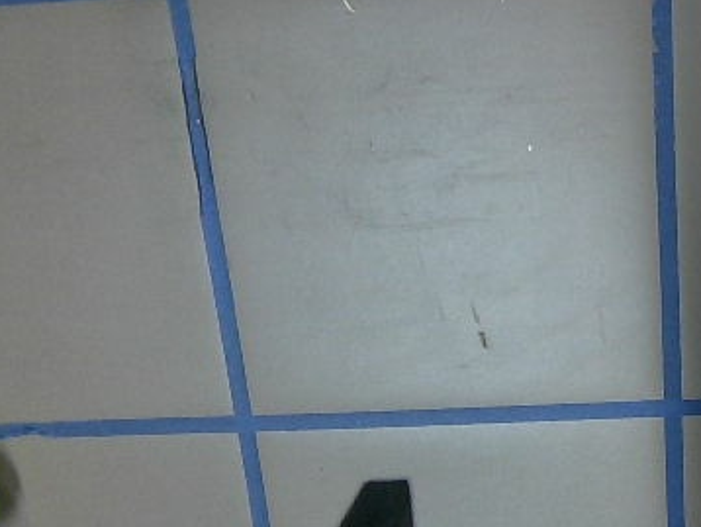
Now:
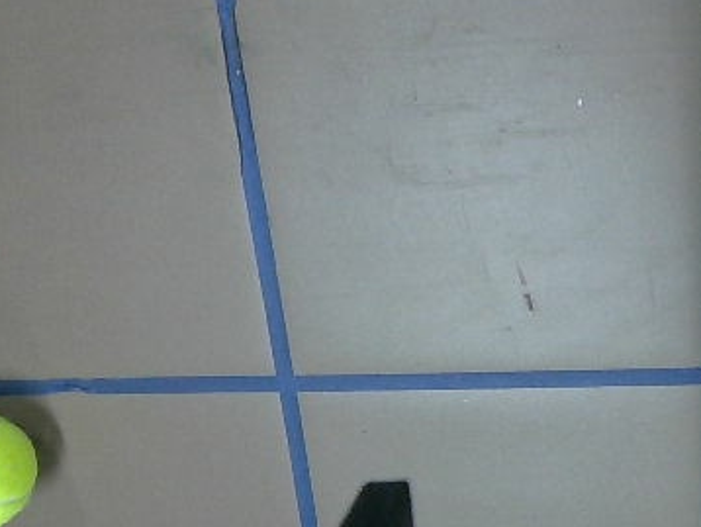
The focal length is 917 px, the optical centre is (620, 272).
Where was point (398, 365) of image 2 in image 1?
[355, 404]
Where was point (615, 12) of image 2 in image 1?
[562, 63]
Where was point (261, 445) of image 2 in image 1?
[219, 486]
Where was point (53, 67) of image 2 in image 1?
[16, 118]
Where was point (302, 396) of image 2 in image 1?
[260, 436]
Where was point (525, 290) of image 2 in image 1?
[479, 329]
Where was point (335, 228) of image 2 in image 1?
[293, 271]
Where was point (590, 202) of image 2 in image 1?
[541, 243]
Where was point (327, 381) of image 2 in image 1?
[286, 420]
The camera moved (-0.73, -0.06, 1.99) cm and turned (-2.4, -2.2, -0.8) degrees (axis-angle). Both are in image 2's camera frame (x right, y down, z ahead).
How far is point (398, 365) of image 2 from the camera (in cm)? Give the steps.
Match in image 1: (355, 404)
Lens distortion: small
Corrected for the turn = (355, 404) rotated by (2.4, 2.2, 0.8) degrees = (392, 360)
Parallax in x = 392 - 398 = -6 px, too small to triangulate
Depth by eye ≈ 49.5 cm
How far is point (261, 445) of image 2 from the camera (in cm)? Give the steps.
Match in image 1: (219, 486)
Lens distortion: small
Corrected for the turn = (219, 486) rotated by (2.4, 2.2, 0.8) degrees = (261, 438)
Parallax in y = 438 - 445 = -7 px, too small to triangulate
Depth by eye ≈ 51.5 cm
